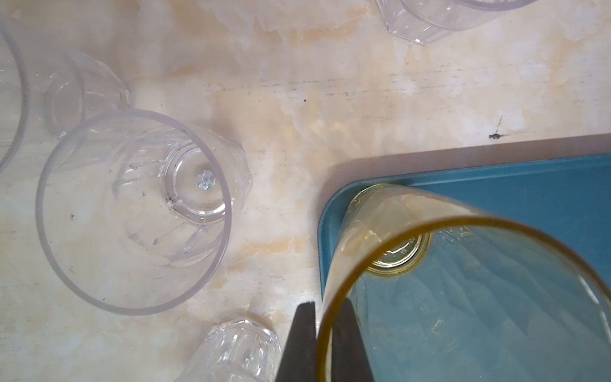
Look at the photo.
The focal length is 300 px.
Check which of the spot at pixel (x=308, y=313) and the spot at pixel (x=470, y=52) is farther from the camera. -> spot at pixel (x=470, y=52)
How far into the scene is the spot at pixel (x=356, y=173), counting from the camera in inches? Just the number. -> 8.4
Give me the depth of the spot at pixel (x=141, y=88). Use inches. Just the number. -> 8.2
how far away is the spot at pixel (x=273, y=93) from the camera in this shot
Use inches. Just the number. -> 8.1
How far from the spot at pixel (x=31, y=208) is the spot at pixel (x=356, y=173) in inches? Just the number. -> 9.2
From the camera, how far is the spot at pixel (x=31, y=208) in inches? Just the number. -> 8.9
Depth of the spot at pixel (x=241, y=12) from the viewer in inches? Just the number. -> 7.8
